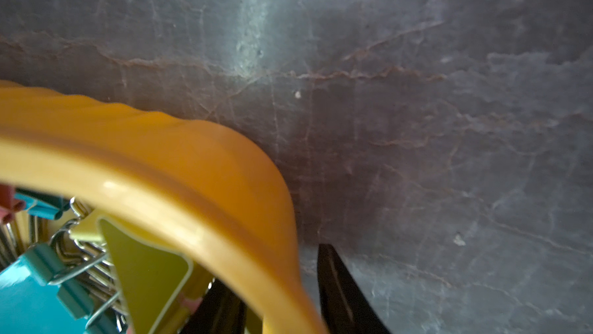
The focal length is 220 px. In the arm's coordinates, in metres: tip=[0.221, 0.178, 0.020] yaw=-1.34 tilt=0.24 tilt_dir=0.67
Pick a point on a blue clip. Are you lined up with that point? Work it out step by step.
Blue clip: pixel (46, 206)
Spot straight below the gripper: (284, 238)
Error right in the picture ≈ -0.107 m
Error up in the picture ≈ 0.018 m
Picture right, in the arm's axes = (cos(yaw), sin(yaw)) = (cos(-1.34), sin(-1.34)) = (0.229, -0.973)
Picture up, in the arm's axes = (-sin(yaw), cos(yaw)) = (0.973, 0.229)
Move = error right × picture right + error up × picture up = -0.107 × (0.229, -0.973) + 0.018 × (0.973, 0.229) = (-0.007, 0.108) m
New position = tip + move = (0.221, 0.178) + (-0.007, 0.108) = (0.214, 0.286) m
Length of the move = √((-0.007)² + 0.108²) = 0.108 m
Lined up (within 0.02 m)? 0.108 ≥ 0.02, so no
